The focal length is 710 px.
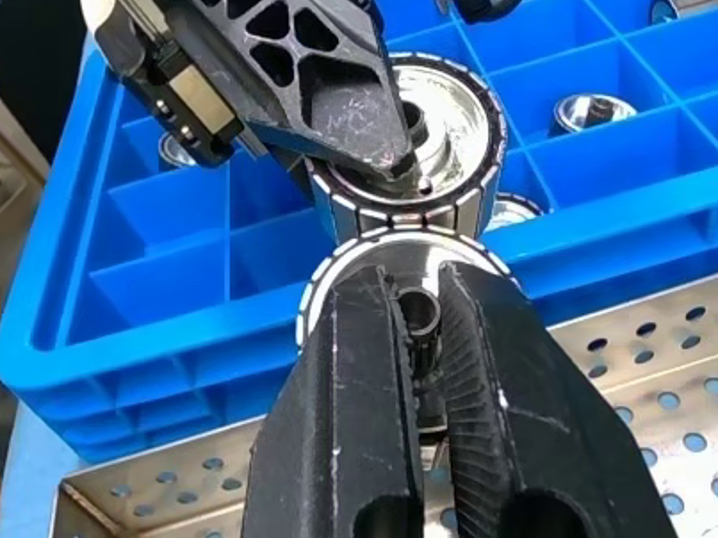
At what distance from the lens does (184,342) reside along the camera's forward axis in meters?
0.197

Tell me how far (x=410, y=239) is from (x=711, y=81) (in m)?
0.250

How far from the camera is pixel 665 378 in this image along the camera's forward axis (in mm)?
221

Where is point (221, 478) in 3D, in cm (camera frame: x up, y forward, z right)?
(-6.2, 21.2, -4.1)

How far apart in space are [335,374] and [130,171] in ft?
0.892

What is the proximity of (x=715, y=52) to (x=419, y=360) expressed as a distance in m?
0.252

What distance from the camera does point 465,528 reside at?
0.247 feet

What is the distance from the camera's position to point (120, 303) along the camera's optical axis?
0.264 meters

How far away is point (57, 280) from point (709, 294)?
0.681 feet

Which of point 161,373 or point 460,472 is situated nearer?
point 460,472

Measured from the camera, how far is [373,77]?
107mm

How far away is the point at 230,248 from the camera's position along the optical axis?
0.249 meters

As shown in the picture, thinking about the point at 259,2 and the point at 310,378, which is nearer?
the point at 310,378

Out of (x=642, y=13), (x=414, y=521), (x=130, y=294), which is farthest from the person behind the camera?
(x=642, y=13)

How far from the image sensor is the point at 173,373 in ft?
0.680

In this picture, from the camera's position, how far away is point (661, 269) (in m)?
0.207

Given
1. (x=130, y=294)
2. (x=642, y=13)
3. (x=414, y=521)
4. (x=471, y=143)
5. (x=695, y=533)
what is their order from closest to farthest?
(x=414, y=521)
(x=471, y=143)
(x=695, y=533)
(x=130, y=294)
(x=642, y=13)

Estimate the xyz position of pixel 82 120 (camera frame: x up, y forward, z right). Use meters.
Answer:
(0.067, 0.309, -0.125)

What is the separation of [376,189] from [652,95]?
0.659 feet

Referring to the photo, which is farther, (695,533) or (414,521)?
(695,533)

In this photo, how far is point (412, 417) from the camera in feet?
0.227

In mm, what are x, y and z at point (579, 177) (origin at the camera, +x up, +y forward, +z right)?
(33, 253, 79)

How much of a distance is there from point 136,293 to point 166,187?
0.054 metres
